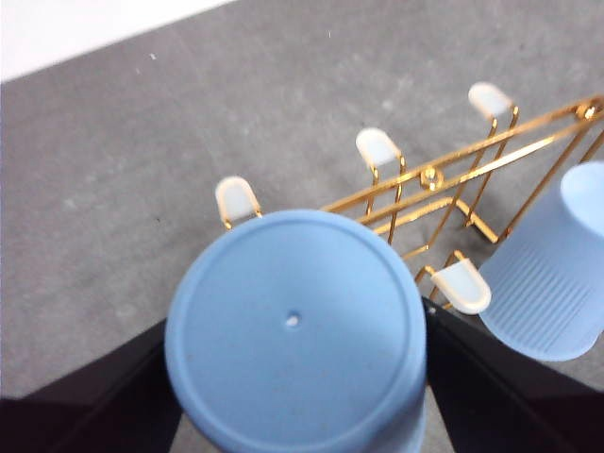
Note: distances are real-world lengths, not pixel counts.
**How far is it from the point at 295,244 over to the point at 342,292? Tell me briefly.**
Close to 1.6 cm.

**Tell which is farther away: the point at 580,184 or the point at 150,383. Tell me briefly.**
The point at 580,184 is more distant.

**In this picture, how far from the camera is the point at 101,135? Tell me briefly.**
Its depth is about 46.3 cm.

